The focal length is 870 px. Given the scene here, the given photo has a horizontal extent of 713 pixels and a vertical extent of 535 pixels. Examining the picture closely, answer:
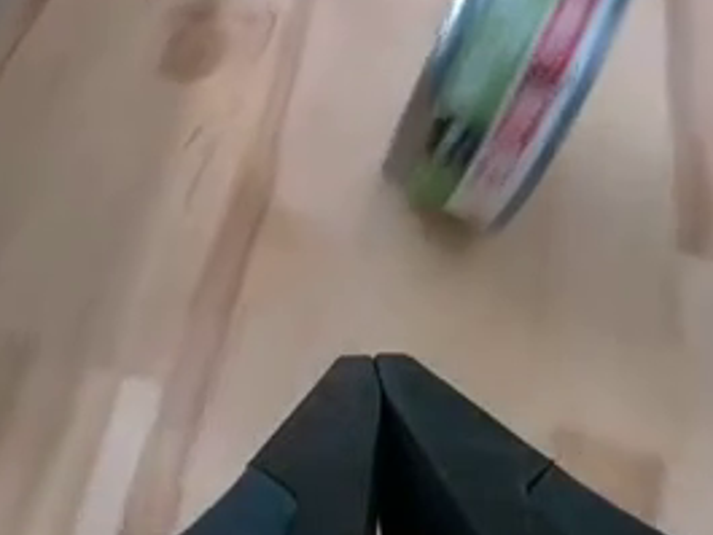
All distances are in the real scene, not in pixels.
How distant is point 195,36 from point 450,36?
90 mm

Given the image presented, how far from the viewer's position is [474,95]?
19.9 centimetres

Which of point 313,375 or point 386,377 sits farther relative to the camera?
point 313,375

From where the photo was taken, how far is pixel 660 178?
0.277 m

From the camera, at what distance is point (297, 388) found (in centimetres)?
20.6

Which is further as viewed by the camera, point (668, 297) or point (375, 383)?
point (668, 297)

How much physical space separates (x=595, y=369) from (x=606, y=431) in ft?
0.056

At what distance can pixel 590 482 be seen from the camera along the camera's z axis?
215 mm

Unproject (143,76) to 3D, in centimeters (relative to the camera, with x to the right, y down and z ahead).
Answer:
(-6.0, -5.4, 24.3)

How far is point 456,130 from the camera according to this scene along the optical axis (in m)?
0.205

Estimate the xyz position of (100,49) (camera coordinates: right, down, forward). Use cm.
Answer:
(-7.3, -6.2, 24.4)

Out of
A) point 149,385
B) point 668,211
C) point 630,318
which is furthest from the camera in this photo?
point 668,211

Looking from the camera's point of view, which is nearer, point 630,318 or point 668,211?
point 630,318

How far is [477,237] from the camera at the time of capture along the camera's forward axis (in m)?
0.245

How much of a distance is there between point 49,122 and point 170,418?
0.089 m

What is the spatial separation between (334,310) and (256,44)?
3.60 inches

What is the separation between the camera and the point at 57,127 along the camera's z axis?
0.226m

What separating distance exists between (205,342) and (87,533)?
51mm

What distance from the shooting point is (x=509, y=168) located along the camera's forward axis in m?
0.207

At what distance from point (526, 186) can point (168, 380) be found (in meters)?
0.097

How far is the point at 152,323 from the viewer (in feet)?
0.671

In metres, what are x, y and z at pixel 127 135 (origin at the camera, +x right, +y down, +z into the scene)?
(-0.062, -0.035, 0.230)

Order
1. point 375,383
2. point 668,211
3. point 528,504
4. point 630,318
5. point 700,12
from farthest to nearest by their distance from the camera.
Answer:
point 700,12, point 668,211, point 630,318, point 375,383, point 528,504
